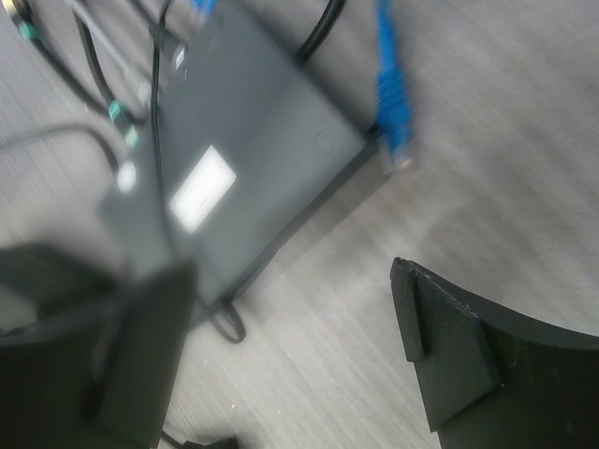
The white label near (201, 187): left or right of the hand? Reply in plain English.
Easy: left.

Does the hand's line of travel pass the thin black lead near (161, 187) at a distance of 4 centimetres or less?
No.

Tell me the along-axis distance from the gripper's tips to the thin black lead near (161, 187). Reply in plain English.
About 6.4 centimetres, forward only.

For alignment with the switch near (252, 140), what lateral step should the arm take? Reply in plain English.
About 2.1 centimetres to the left, I think.

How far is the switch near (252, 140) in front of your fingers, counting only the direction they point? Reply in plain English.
Approx. 6.0 centimetres.

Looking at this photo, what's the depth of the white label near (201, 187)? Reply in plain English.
Maybe 19.2 centimetres.

